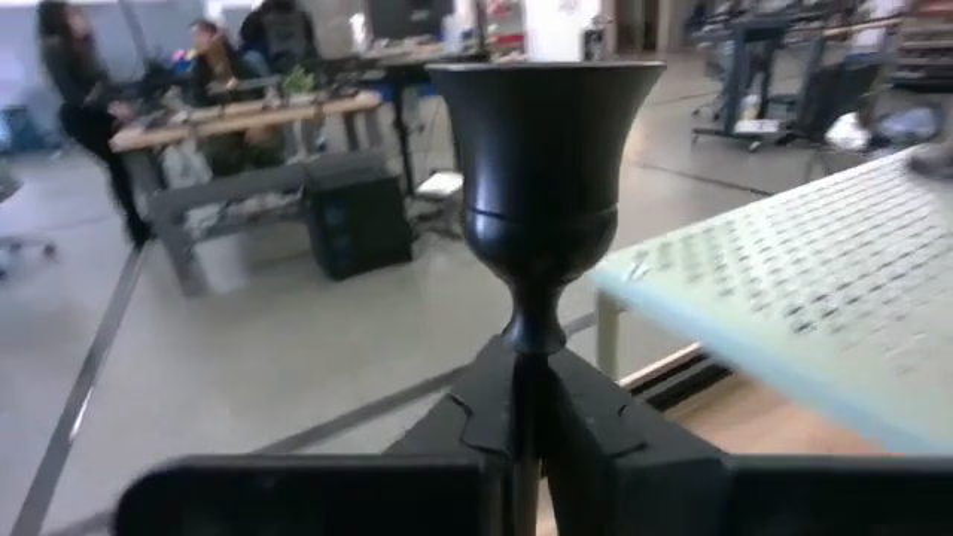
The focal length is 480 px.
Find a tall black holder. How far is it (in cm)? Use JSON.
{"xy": [538, 177], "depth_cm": 7.9}
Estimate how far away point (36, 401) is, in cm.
180.6
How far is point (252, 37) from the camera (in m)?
2.832
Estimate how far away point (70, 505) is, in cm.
134.9
